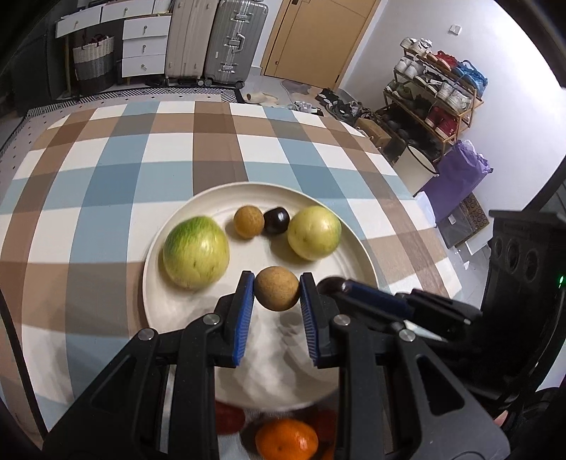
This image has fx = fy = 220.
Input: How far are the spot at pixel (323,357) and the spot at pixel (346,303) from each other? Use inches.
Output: 2.4 inches
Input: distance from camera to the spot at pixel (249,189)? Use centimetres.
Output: 21.0 centimetres
